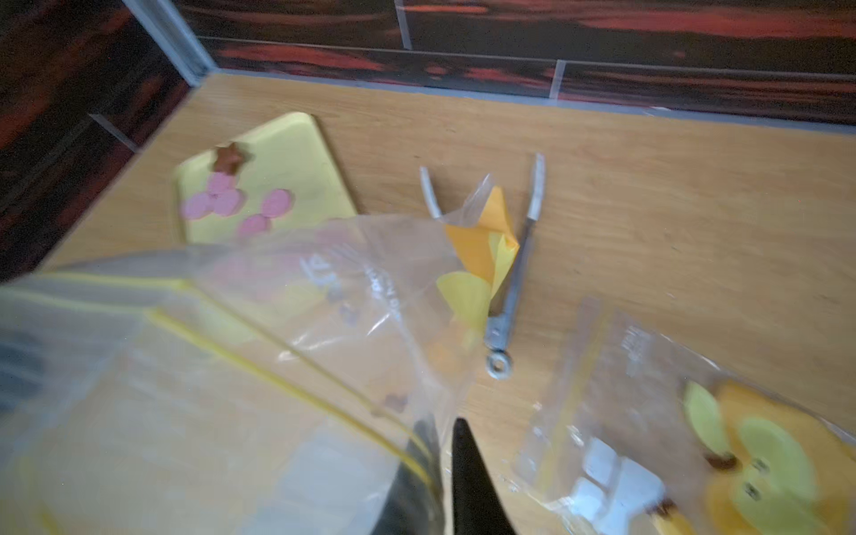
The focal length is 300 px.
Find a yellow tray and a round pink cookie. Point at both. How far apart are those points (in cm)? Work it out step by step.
Yellow tray: pixel (290, 160), depth ~ 44.5 cm
Round pink cookie: pixel (227, 203), depth ~ 41.9 cm
Gap in the image plane ~ 9.9 cm
Depth gap = 44.5 - 41.9 = 2.6 cm
Distance = sqrt(gap in the image plane**2 + depth gap**2) = sqrt(9.9**2 + 2.6**2) = 10.2 cm
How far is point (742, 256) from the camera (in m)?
0.307
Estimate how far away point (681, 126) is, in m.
0.393
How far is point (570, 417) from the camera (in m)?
0.263
